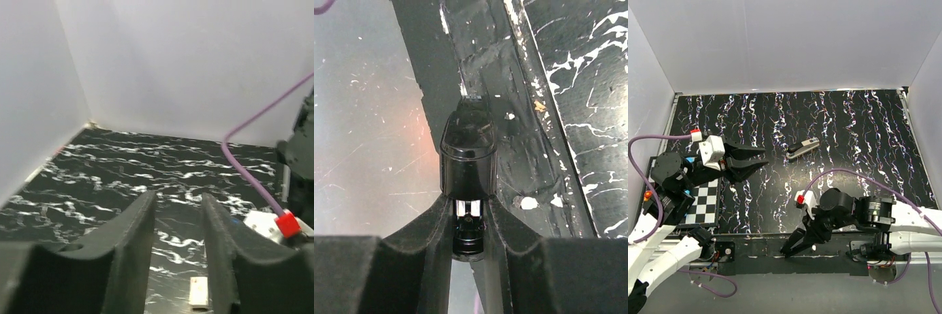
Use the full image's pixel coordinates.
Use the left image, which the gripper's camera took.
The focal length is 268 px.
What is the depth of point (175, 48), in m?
0.763
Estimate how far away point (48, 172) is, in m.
0.832
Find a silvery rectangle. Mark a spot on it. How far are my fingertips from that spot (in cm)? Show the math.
Where the fingertips would meet: pixel (177, 198), depth ≈ 14.9 cm
Silvery rectangle: pixel (198, 291), depth ≈ 49.4 cm
Forward = object depth - fingertip depth = 49.4 - 14.9 = 34.5 cm
Right of the fingertips ≈ 3.5 cm
Down from the fingertips ≈ 21.7 cm
Total distance = √(forward² + right² + down²) = √(34.5² + 3.5² + 21.7²) = 40.9 cm
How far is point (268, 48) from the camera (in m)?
0.673
